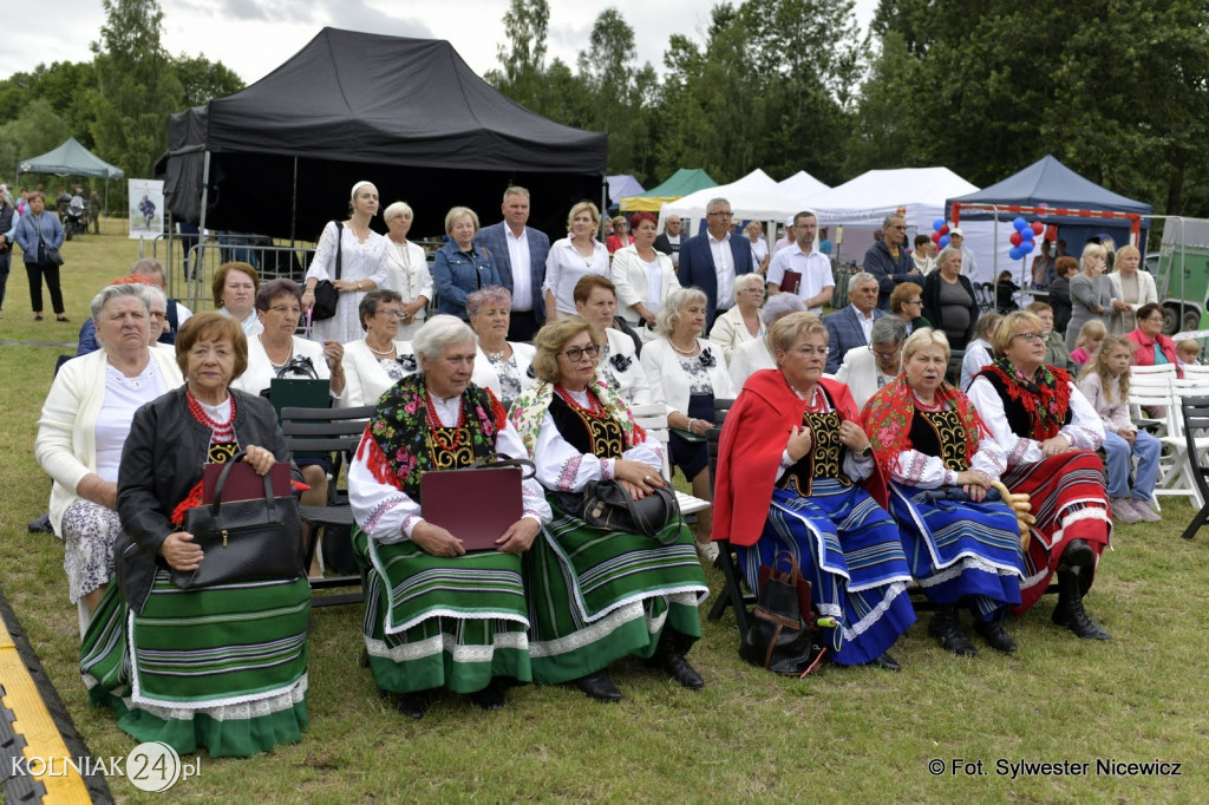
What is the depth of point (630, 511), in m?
4.191
